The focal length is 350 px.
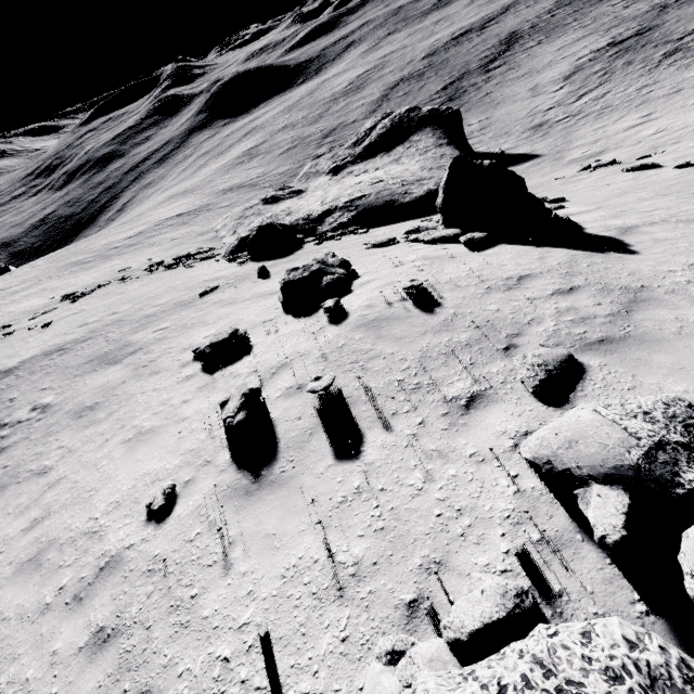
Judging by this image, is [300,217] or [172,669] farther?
[300,217]

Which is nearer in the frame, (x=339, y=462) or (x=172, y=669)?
(x=172, y=669)

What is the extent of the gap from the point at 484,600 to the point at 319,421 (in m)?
3.56

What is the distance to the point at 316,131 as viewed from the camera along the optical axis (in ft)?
204

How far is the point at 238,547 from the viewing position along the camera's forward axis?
14.4 ft

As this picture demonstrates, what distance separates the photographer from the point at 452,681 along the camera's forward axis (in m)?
2.27

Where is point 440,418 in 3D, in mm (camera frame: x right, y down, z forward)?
(1372, 1039, 5074)

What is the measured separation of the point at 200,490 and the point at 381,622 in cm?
352

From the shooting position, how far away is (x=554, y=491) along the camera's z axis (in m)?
3.62

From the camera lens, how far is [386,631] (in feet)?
9.89

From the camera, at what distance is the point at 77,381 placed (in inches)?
488

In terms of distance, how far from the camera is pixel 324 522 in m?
4.23

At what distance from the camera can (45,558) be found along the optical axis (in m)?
5.85

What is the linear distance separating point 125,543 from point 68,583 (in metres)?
0.94

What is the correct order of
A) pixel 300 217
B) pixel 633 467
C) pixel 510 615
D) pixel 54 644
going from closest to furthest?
pixel 510 615 < pixel 633 467 < pixel 54 644 < pixel 300 217

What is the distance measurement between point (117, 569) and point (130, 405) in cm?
564

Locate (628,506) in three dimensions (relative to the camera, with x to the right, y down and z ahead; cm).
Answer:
(241, 137, 297)

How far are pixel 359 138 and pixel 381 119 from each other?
315 centimetres

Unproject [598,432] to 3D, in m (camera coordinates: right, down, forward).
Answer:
(2.64, 0.89, 3.64)

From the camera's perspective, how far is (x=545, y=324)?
6160mm

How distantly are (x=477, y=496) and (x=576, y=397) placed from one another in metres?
2.06

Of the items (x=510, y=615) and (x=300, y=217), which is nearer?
(x=510, y=615)

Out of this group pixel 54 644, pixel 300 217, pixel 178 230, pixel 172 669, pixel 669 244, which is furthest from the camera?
pixel 178 230
